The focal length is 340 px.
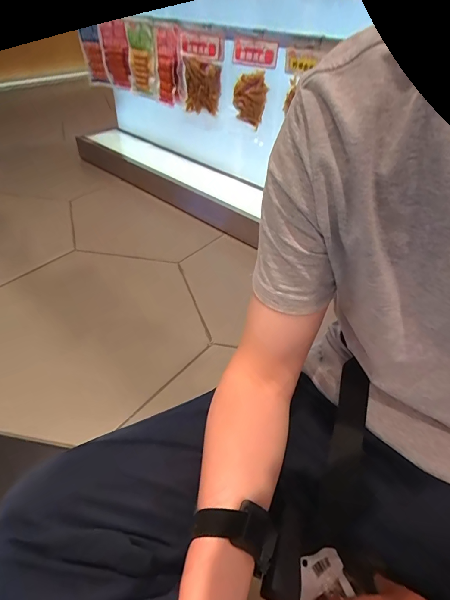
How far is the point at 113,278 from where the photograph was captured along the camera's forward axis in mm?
1014

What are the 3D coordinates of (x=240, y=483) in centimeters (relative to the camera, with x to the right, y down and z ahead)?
(1.4, 16.6, 31.0)

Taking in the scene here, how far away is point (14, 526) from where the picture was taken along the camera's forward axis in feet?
0.863

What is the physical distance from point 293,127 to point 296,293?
0.455ft

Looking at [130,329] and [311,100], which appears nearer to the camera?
[311,100]

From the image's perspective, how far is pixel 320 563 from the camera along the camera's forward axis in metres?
0.421

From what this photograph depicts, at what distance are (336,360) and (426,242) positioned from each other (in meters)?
0.226

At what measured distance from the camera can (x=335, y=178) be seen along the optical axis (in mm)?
256

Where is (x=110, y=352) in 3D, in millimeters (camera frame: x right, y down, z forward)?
(-357, 165, 1071)

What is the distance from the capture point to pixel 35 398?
0.959 metres

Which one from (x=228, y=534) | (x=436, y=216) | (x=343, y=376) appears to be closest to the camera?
(x=436, y=216)

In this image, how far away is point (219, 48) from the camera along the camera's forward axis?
0.988 m

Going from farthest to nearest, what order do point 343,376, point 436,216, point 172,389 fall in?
point 172,389 → point 343,376 → point 436,216

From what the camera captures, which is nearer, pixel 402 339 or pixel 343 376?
pixel 402 339

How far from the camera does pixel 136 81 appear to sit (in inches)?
51.37

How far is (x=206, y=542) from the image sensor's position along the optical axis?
281 mm

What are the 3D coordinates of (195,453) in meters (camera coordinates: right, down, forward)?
(-0.031, 0.158, 0.354)

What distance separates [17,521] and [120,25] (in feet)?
5.123

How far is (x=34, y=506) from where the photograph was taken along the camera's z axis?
27.8cm

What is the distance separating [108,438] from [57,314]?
687mm

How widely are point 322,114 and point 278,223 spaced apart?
8.8cm

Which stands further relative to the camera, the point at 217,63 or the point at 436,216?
the point at 217,63

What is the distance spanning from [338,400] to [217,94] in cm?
99.9
